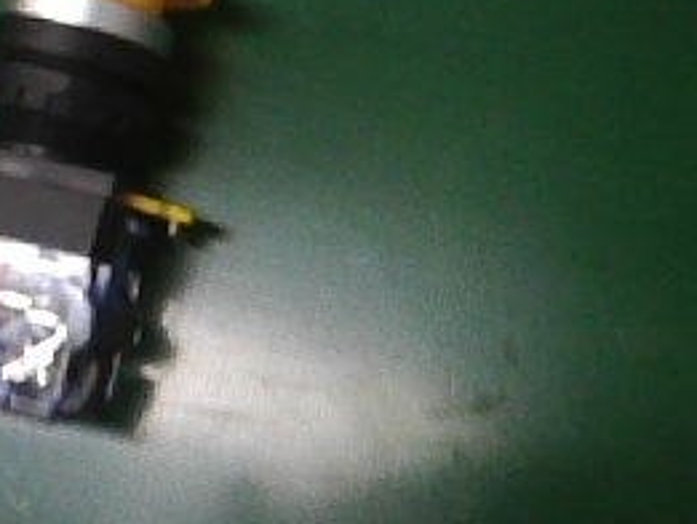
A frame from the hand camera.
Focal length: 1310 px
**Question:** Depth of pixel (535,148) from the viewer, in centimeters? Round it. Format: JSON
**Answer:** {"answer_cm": 23}

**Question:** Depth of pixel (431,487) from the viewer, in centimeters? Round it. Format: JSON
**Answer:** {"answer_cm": 22}

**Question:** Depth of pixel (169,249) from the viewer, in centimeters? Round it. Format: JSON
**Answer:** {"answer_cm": 23}

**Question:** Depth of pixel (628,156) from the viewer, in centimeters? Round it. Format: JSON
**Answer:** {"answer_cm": 23}

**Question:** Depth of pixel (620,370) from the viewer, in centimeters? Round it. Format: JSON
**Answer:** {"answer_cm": 22}

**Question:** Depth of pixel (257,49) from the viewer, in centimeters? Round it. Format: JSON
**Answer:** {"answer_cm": 24}

